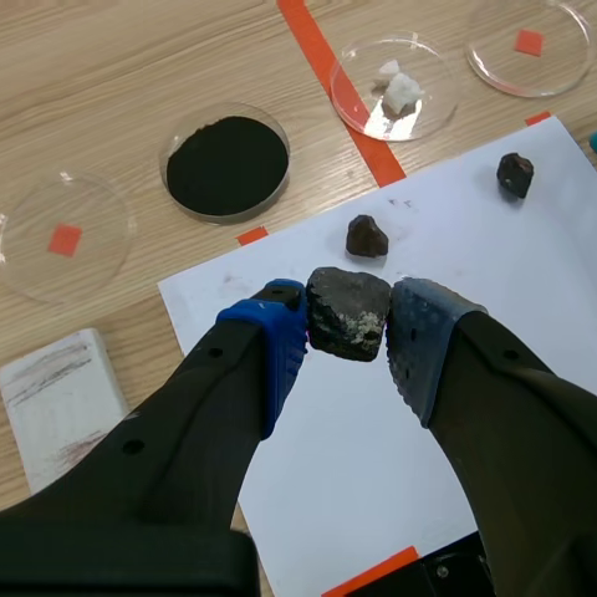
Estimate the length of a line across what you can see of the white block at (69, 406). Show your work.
Physical size ≈ 6.3 cm
Edge pixels: (11, 428), (118, 389)
Size in the image = √((118 - 11)² + (428 - 389)²) = 114 px
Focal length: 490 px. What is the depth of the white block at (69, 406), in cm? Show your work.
Distance = focal length · physical size / size in the image = 490 · 6.3 / 114 = 27.1 cm
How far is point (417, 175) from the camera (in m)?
0.329
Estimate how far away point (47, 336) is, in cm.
30.3
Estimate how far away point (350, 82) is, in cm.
35.4
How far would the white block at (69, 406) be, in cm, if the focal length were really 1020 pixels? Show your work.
Distance = focal length · physical size / size in the image = 1020 · 6.3 / 114 = 56.4 cm
